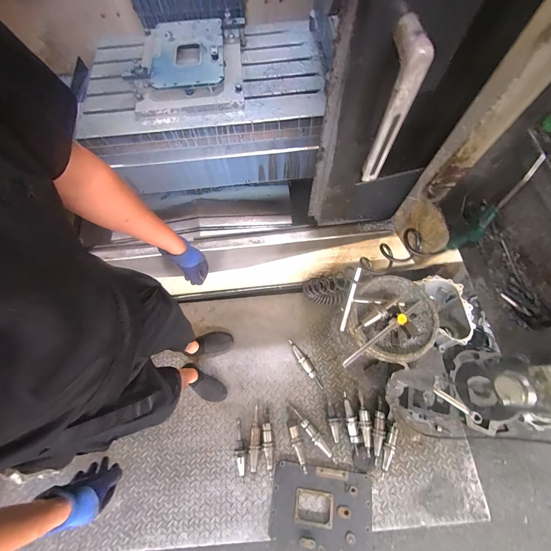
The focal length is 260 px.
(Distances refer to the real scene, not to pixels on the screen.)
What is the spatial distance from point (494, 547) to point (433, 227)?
1.498 meters

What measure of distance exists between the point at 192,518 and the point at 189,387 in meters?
0.464

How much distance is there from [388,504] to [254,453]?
1.789 ft

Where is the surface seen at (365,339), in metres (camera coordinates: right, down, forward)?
(0.312, 0.223, 0.895)

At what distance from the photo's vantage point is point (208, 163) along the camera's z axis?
1.020 meters

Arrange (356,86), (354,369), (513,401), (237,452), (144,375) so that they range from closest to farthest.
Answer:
(513,401) → (356,86) → (144,375) → (237,452) → (354,369)

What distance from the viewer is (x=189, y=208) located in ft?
3.796

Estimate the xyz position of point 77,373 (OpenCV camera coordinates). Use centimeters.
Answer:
(-25.6, 12.7, 33.2)

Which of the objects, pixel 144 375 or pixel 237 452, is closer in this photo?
pixel 144 375

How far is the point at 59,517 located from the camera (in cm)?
38.7

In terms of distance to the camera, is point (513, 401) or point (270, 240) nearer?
point (513, 401)

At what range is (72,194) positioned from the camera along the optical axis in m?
0.374

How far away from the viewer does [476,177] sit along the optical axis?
0.515m

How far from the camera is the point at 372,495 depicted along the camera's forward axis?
0.985m

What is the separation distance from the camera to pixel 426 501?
38.70 inches

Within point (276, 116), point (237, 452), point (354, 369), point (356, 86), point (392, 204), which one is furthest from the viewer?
point (354, 369)

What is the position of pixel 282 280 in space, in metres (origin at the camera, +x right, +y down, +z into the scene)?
(0.032, 0.022, 1.216)

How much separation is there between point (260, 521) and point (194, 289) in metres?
0.954

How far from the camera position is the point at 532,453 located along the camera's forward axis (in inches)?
48.33

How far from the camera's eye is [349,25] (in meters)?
0.417

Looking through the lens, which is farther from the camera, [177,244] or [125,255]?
[125,255]

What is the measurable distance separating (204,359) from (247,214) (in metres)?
0.705

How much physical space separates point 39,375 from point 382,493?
4.016ft
